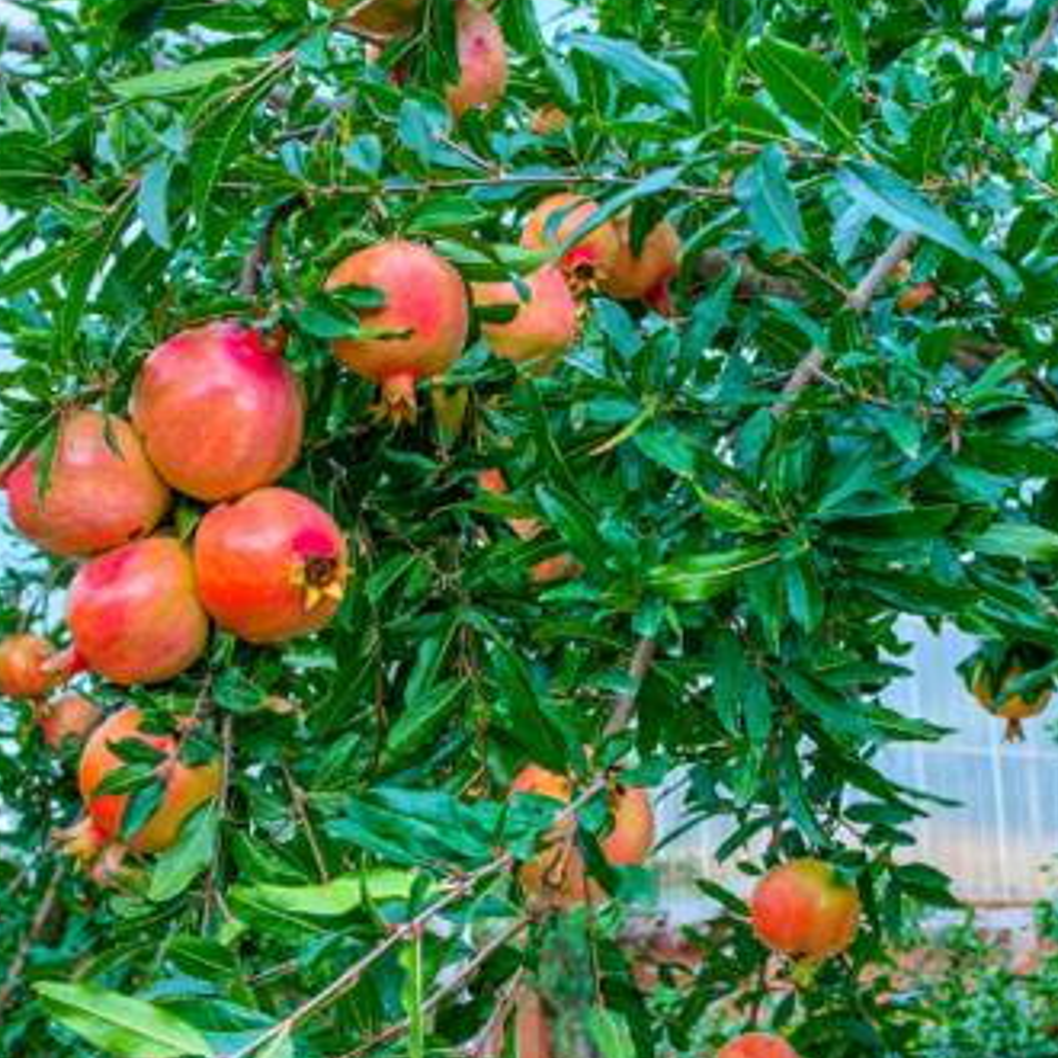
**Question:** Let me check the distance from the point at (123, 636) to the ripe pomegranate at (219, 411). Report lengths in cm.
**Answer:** 12 centimeters

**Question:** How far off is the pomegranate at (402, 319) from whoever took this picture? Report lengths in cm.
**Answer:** 117 centimeters

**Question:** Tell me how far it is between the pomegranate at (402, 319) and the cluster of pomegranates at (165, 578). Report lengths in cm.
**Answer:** 17 centimeters

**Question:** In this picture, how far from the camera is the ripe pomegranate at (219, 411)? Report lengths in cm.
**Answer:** 117 centimeters

